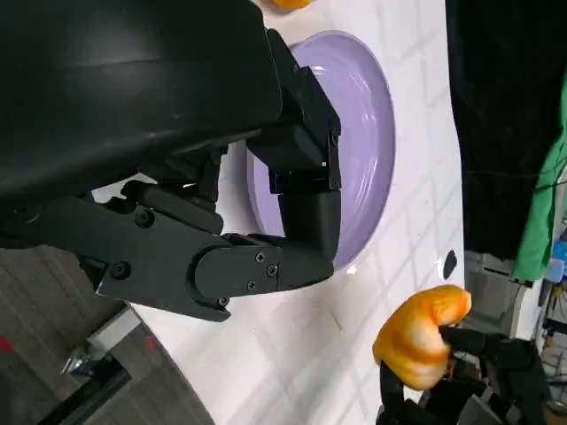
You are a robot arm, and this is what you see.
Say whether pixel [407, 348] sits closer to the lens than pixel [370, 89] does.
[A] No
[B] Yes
[B]
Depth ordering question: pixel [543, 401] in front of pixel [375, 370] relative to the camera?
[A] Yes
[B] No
[A]
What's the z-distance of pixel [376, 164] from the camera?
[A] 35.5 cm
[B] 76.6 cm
[A]
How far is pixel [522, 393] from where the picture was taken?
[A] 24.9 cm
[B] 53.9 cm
[A]
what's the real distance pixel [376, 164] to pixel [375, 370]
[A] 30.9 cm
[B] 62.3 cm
[A]
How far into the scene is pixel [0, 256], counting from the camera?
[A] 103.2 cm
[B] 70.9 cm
[B]
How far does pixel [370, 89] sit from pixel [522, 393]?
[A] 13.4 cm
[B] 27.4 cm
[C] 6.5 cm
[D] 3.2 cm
[B]
